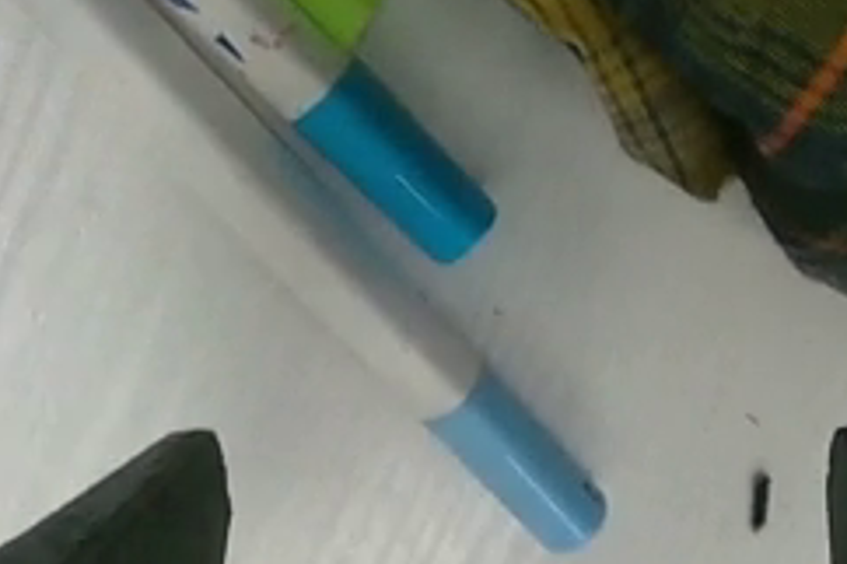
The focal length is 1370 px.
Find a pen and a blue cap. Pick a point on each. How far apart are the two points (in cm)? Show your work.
Pen: at (236, 166), depth: about 18.4 cm
Blue cap: at (495, 436), depth: about 19.9 cm
Offset across the image: about 5.1 cm
Depth offset = 19.9 - 18.4 = 1.5 cm
Straight-line distance = sqrt(offset across the image^2 + depth offset^2) = sqrt(5.1^2 + 1.5^2) = 5.3 cm
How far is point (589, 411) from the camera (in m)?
0.211
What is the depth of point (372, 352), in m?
0.197
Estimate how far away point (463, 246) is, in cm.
19.3
